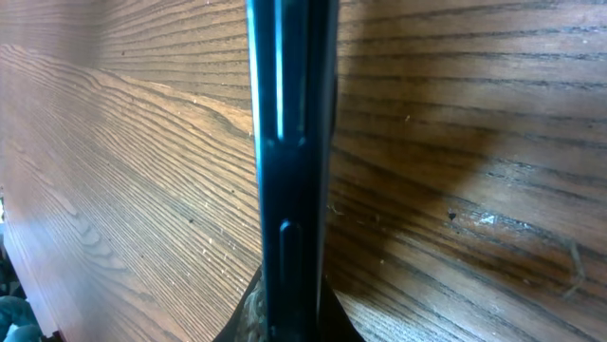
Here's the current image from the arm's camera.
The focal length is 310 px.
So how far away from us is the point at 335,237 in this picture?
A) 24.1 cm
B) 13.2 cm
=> B
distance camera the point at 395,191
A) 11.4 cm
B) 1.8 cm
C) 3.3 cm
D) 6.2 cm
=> A
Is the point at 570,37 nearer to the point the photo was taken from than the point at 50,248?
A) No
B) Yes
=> B
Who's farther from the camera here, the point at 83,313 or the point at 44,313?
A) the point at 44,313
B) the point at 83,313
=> A
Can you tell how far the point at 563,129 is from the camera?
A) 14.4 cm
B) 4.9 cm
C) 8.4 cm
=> C
